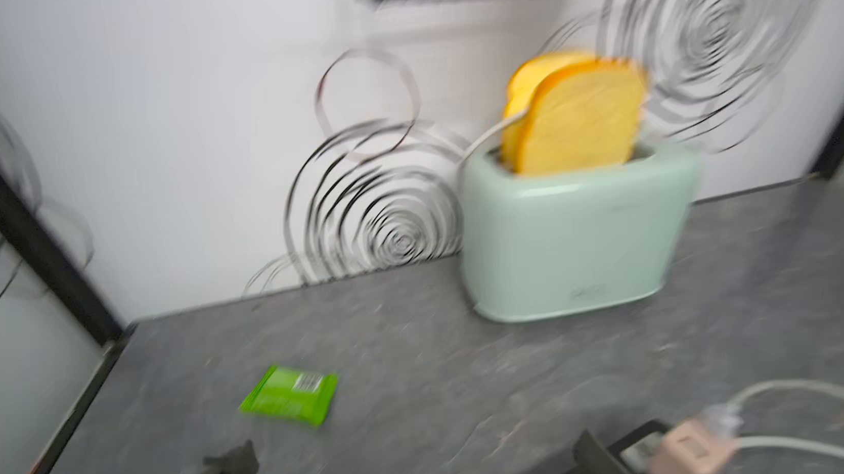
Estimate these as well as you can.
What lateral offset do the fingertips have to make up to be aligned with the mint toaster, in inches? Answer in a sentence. Relative to the jaws, the side-to-side position of the mint toaster is 6.0 inches to the right.
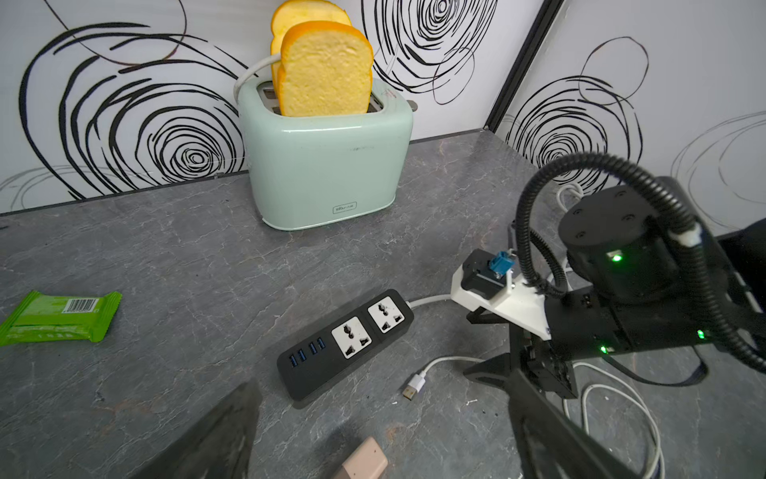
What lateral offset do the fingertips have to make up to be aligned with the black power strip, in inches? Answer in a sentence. Relative to the jaws, the side-to-side position of the black power strip is 1.8 inches to the left.
